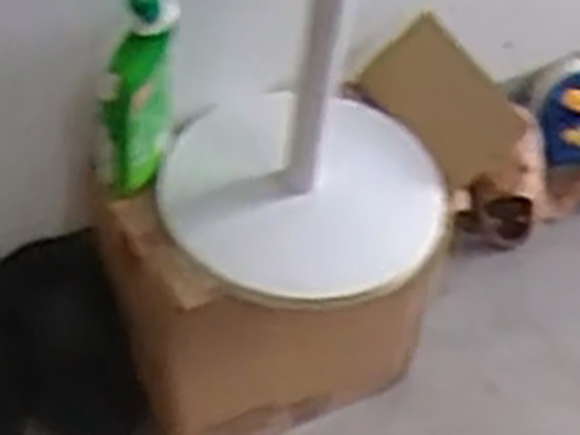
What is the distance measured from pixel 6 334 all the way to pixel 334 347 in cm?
37.1

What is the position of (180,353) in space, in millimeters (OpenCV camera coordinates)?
(-110, 137, 1409)

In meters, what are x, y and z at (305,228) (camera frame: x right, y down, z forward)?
(0.015, 0.012, 1.418)

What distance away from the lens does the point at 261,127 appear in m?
1.65

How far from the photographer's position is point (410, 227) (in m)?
1.42

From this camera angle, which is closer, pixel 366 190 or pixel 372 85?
pixel 366 190

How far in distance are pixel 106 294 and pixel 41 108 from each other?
0.22 meters

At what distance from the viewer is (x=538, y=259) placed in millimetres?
1880

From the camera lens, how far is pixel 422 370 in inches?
67.94

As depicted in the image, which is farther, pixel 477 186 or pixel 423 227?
pixel 477 186

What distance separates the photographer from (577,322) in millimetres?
1800

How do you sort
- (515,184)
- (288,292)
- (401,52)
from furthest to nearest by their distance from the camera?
1. (515,184)
2. (401,52)
3. (288,292)

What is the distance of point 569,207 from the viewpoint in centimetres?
191.5

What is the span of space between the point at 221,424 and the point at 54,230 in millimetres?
278

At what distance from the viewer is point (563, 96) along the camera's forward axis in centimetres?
179.0

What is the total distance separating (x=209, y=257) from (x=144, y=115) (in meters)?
0.15

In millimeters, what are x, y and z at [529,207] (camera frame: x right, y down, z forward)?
(309, -12, 1839)

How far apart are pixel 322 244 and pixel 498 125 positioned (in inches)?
14.51

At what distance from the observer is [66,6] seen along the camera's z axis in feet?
4.27

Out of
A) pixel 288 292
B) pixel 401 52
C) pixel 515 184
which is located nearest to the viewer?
pixel 288 292

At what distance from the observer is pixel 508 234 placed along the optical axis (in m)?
1.86

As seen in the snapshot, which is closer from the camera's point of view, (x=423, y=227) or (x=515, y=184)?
(x=423, y=227)

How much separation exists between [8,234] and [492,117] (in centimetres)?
58.2
